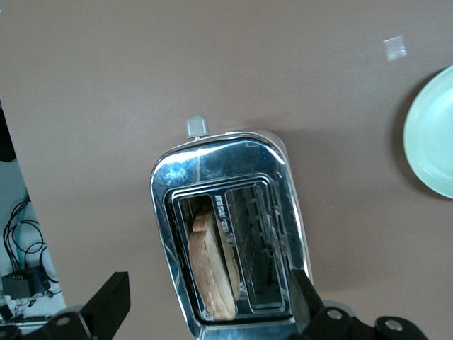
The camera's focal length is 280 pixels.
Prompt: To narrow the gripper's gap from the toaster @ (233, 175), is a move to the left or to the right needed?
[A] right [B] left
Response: A

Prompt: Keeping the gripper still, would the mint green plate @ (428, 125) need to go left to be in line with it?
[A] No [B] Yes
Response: B

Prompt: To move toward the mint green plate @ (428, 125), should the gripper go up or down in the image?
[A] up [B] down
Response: A

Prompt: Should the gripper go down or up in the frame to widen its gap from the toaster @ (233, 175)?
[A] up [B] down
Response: B

